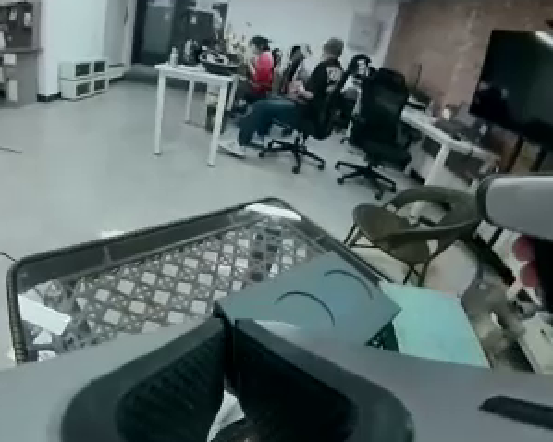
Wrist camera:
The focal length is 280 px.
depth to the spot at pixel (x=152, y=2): 4224 millimetres.
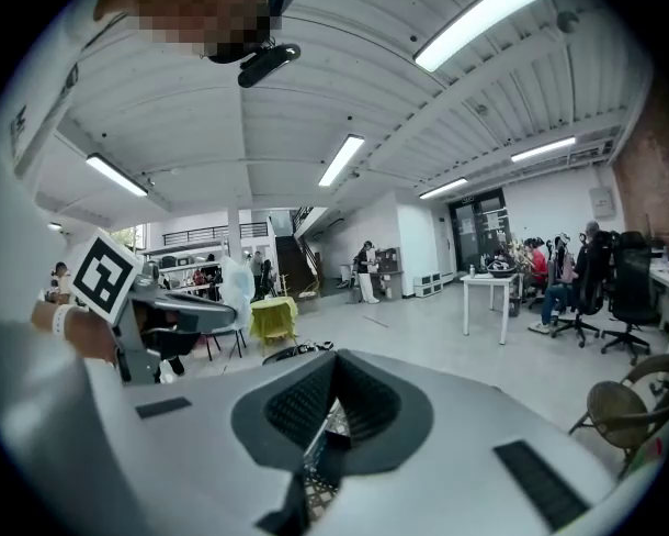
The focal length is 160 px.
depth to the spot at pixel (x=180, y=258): 2674 millimetres.
